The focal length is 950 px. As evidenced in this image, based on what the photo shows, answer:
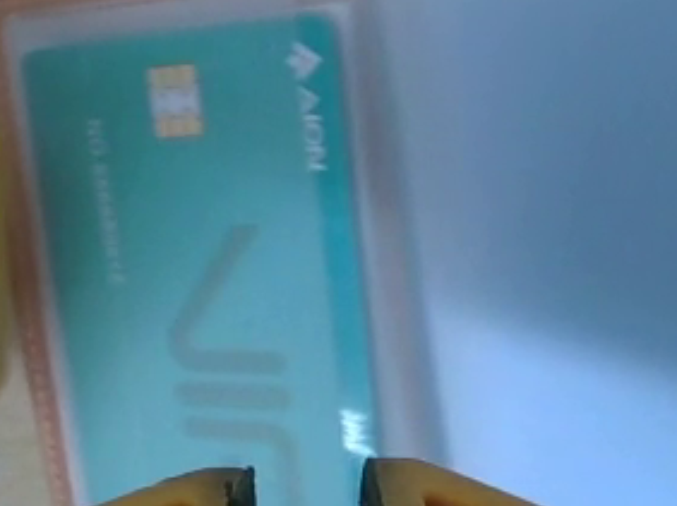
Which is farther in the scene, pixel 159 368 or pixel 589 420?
pixel 159 368

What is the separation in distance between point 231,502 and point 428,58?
0.067m

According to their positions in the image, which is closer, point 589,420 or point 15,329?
point 589,420

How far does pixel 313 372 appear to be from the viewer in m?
0.144

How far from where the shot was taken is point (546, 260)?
0.410ft

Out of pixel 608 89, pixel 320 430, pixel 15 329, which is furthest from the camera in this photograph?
pixel 15 329

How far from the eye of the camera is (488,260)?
0.128 meters

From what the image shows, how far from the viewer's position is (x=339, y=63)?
0.130 m

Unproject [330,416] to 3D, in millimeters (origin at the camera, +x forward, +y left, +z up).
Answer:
(145, 1, -24)

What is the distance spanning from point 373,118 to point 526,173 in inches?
0.88

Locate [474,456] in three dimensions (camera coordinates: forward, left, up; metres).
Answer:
(0.137, -0.019, -0.028)

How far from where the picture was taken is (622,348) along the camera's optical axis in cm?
12.4

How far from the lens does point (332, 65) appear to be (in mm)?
131

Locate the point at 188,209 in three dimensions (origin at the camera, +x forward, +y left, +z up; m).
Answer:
(0.147, 0.023, 0.007)

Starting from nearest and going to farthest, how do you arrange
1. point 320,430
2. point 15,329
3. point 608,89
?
point 608,89, point 320,430, point 15,329

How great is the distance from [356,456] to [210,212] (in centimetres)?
4.3

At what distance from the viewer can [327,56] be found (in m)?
0.131

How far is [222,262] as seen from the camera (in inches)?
5.76

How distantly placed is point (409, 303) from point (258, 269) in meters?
0.024

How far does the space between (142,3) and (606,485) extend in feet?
0.320

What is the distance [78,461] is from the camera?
0.170 metres
